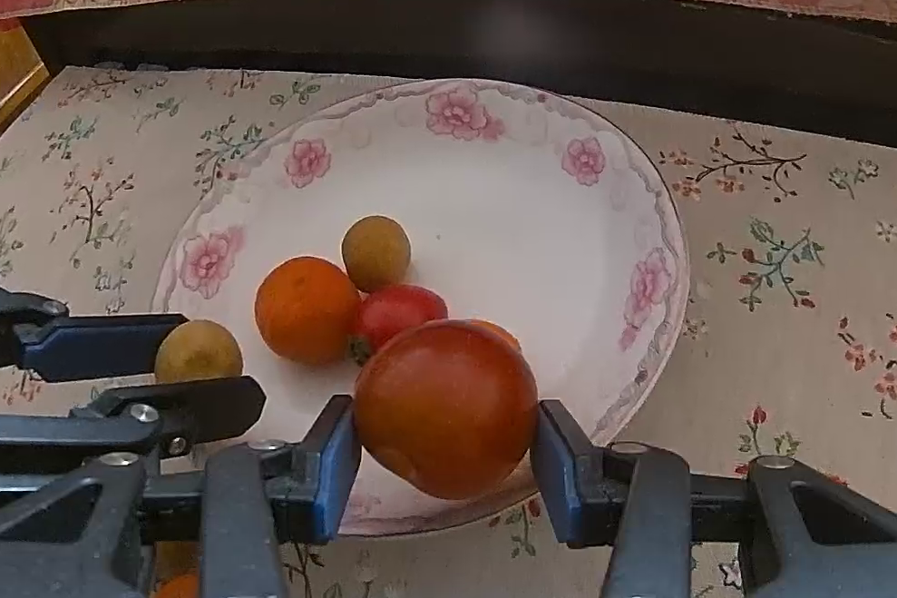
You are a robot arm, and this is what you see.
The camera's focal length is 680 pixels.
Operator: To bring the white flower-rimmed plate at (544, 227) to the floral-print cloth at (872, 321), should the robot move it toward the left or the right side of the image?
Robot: right
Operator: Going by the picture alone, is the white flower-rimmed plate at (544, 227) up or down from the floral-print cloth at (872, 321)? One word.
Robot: up
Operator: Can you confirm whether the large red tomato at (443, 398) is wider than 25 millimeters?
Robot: yes
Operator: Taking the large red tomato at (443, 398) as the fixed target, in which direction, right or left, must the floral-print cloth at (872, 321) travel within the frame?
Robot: left
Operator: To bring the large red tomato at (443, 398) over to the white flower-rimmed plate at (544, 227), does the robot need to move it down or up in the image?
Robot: up
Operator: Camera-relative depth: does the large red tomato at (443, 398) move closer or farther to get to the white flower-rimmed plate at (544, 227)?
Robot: farther
